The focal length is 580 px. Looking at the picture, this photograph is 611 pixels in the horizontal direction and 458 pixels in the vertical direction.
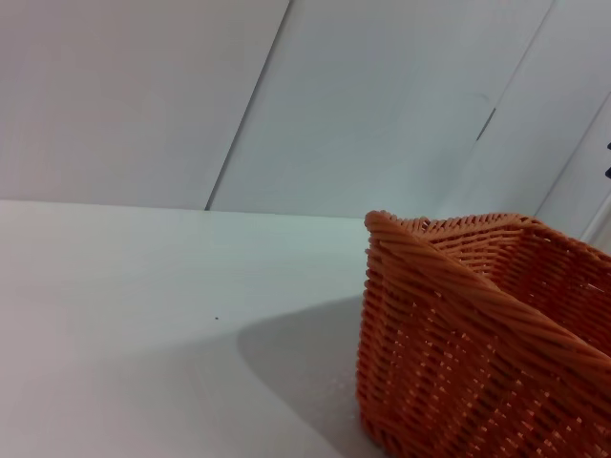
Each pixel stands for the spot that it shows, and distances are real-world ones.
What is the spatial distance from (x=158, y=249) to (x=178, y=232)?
0.038 metres

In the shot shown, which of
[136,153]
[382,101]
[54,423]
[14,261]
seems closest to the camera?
[54,423]

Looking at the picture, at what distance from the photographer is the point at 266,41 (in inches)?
15.67

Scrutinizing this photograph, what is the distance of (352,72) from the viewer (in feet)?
1.547

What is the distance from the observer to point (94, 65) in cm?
33.1

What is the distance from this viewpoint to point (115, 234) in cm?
35.7

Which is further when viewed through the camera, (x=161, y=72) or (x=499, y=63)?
(x=499, y=63)

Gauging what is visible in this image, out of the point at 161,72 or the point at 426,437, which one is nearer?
the point at 426,437

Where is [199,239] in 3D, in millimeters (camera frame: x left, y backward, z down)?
(69, -402, 5)

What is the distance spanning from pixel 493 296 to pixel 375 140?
0.351 meters

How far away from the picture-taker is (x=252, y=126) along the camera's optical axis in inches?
17.11

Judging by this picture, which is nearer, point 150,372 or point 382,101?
point 150,372

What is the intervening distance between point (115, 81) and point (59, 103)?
0.113 feet

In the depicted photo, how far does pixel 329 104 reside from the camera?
1.559ft

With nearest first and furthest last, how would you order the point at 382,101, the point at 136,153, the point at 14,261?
the point at 14,261, the point at 136,153, the point at 382,101

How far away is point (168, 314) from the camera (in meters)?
0.299

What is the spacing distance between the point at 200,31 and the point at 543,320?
0.869ft

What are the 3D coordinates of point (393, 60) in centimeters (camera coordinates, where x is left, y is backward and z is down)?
(-8.0, -49.5, -14.5)

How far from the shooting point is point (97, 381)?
23.4cm

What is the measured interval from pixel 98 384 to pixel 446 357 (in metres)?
0.138

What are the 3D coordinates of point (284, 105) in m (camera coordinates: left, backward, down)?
(0.011, -0.444, -0.096)

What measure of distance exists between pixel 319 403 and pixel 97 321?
0.112m

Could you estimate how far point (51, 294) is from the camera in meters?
0.274
